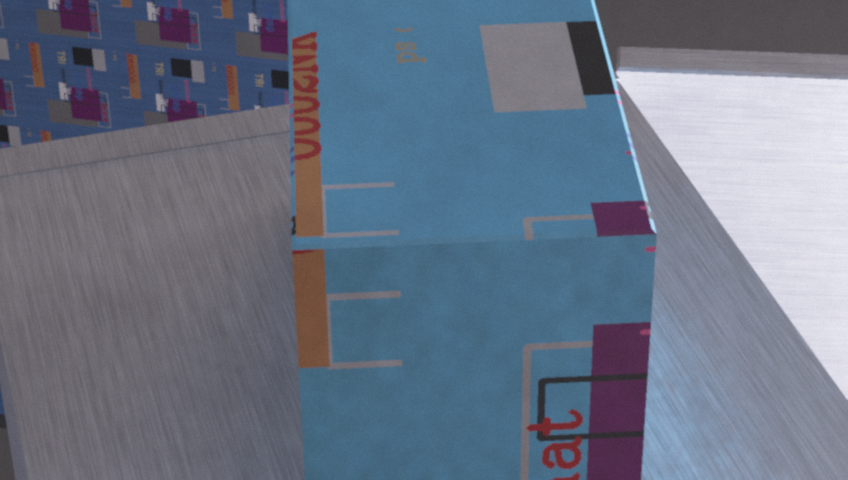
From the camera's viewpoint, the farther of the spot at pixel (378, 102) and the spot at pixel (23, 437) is the spot at pixel (23, 437).
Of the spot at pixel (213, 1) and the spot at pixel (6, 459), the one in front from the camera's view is the spot at pixel (213, 1).
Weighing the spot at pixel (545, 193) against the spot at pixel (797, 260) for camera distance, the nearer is the spot at pixel (545, 193).
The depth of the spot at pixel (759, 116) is 628 mm.
